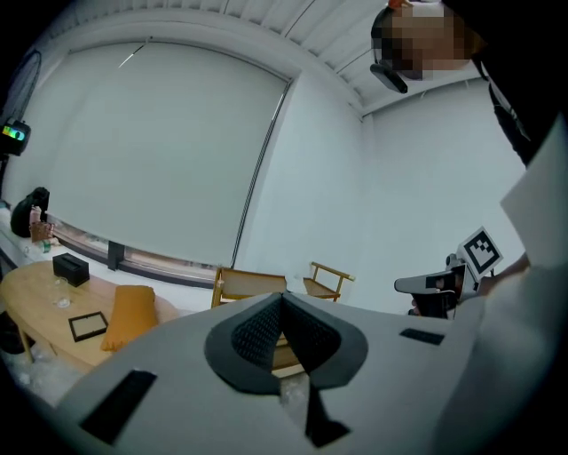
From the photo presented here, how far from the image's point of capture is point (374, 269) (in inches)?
40.65

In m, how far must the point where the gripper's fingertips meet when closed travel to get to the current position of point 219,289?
0.441

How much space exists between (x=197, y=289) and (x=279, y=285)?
631mm

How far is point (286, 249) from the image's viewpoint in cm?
90.0

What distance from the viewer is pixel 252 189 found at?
915 mm

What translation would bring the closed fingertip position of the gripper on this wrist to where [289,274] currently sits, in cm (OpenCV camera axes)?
(5.4, 27.6, 82.1)

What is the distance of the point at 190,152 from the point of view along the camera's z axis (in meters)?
0.713

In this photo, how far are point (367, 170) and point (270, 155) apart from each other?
1.109 meters

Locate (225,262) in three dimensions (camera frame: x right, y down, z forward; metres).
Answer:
(-0.386, 0.240, 0.883)

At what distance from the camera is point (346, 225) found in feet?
3.796

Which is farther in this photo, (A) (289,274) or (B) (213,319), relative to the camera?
(A) (289,274)

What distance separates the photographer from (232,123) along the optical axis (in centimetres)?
81.3

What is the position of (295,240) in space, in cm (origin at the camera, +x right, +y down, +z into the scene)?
(9.7, 8.5, 92.7)

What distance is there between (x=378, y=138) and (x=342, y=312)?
1.876 metres

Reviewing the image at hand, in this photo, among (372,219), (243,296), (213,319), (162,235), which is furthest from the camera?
(372,219)

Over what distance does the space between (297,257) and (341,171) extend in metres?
0.862

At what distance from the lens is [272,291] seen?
23.68 inches

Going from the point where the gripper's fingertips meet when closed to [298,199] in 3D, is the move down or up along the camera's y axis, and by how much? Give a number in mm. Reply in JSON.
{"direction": "up", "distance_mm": 255}

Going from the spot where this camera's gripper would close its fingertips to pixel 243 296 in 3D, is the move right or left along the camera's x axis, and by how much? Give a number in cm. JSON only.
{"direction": "left", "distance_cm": 14.9}

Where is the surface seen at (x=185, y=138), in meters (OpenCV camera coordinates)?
(-0.642, -0.604, 0.682)

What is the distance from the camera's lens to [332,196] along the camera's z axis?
3.487 ft

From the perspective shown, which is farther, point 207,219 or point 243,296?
point 207,219

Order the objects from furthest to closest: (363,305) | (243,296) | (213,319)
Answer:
(363,305) > (243,296) > (213,319)

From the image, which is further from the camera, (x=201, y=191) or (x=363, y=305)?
(x=363, y=305)

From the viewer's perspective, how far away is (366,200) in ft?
4.002

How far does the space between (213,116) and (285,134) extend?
549 mm

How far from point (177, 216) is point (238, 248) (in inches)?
17.60
